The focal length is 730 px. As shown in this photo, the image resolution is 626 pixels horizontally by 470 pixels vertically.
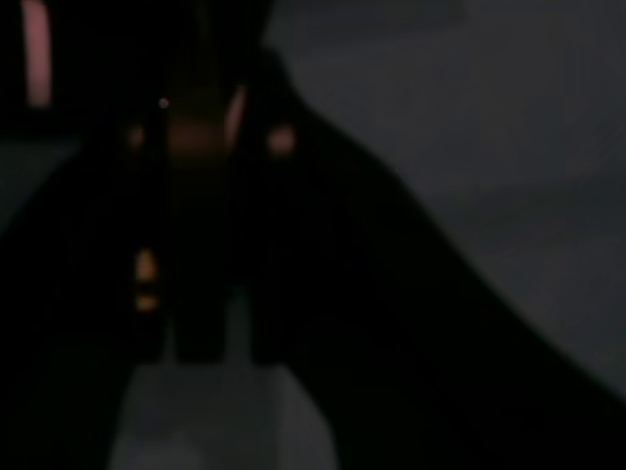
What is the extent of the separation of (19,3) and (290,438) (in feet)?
0.277

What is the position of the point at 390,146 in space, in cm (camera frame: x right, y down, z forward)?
(1.3, -1.6, 13.3)

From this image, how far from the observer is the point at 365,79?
0.129 meters

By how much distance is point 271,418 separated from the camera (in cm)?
13.0

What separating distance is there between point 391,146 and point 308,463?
0.057 meters

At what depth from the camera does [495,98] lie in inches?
5.49

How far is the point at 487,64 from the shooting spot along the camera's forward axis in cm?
13.8

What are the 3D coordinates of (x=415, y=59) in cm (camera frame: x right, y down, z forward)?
(1.8, -3.2, 13.2)

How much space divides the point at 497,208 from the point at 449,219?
0.41 inches

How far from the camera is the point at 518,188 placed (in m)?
0.144

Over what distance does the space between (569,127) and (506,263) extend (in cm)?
2.9

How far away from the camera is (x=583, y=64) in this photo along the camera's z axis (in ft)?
0.478

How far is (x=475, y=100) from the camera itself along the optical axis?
0.138m

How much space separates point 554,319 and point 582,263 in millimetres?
12

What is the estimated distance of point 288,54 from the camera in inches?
4.80

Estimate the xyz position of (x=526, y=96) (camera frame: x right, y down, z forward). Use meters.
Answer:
(0.040, -0.027, 0.142)

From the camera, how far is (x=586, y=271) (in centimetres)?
15.3
